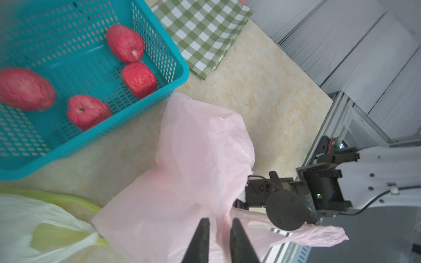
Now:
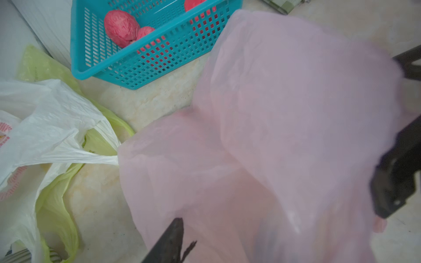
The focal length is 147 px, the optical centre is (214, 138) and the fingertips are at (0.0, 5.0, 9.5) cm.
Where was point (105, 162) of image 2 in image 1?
[79, 249]
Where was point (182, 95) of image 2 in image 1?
[135, 150]
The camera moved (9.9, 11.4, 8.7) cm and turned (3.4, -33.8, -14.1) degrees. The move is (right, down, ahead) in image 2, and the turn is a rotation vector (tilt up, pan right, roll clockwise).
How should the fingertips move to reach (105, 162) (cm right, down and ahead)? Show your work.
In image 1: (79, 249)
Lens distortion: small
Corrected for the turn = (79, 249) rotated by (-3.4, 33.8, 14.1) degrees = (173, 210)
Parallax in x = 173 - 105 = 68 px
Pixels from centre = 173 - 214 = -41 px
Depth = (focal length × move right - pixels from centre × move ahead) / parallax = (147 × 9.9 - (-41) × 8.7) / 68 = (1455.3 - (-356.7)) / 68 = 1812 / 68 = 26.6 cm
Right of the camera ≈ -19.9 cm
Down from the camera ≈ 4.2 cm
From the fingertips = (right, down, depth) - fingertips = (-19.9, 4.2, 26.6) - (0.0, 5.0, 9.5) = (-19.9, -0.8, 17.1) cm
Between the fingers? no
